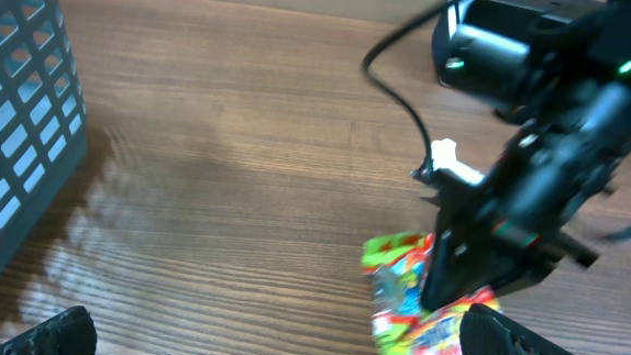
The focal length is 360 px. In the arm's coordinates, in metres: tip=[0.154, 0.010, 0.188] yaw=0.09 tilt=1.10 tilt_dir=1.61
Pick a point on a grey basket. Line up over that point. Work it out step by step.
Grey basket: at (7, 108)
Spot straight below the gripper: below the picture
Gap right in the picture: about -0.184 m
Gap up in the picture: about 0.167 m
Picture right, in the arm's axes = (cos(yaw), sin(yaw)) = (cos(0.09), sin(0.09)) = (0.996, 0.090)
Picture up, in the arm's axes = (-sin(yaw), cos(yaw)) = (-0.090, 0.996)
Move = gap right * picture right + gap up * picture up = -0.184 * (0.996, 0.090) + 0.167 * (-0.090, 0.996) = (-0.198, 0.150) m
Target = tip + move = (0.154, 0.010) + (-0.198, 0.150) = (-0.044, 0.160) m
Length of the move = sqrt((-0.198)^2 + 0.150^2) = 0.248 m
Lined up already (within 0.02 m)? 0.248 >= 0.02, so no
